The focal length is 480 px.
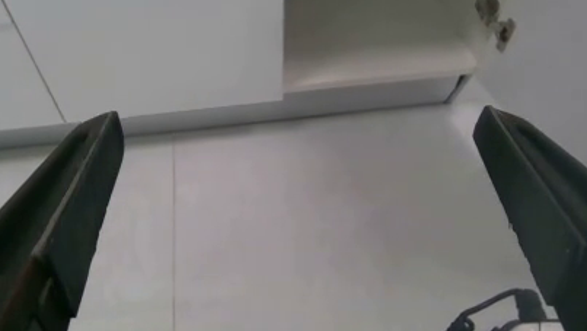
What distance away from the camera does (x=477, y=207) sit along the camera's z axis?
863 millimetres

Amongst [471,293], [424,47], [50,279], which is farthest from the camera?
[424,47]

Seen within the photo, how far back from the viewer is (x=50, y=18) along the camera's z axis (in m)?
0.624

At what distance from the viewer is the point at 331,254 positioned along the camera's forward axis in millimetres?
788

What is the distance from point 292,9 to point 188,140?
340 millimetres

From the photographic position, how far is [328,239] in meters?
0.802

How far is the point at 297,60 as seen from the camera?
87.1cm

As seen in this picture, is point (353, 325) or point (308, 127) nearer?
point (353, 325)

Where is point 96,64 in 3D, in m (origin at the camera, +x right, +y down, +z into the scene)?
(-0.302, -0.154, 0.700)

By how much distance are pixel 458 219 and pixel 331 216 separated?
0.730ft

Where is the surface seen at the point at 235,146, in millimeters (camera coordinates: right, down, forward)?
(-115, -37, 902)

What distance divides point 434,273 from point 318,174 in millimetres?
260

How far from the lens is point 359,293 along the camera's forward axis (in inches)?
29.56

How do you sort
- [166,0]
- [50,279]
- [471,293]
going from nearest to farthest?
[50,279] → [166,0] → [471,293]

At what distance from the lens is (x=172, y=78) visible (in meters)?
0.749

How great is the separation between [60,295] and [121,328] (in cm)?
68.3

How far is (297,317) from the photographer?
72.2cm

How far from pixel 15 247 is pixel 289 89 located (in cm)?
76.1

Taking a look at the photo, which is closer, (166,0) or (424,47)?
(166,0)

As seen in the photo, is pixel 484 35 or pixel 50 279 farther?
pixel 484 35

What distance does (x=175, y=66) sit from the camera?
0.731m

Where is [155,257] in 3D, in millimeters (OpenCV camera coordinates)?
(-227, 149, 763)

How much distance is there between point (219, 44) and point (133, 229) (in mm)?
341
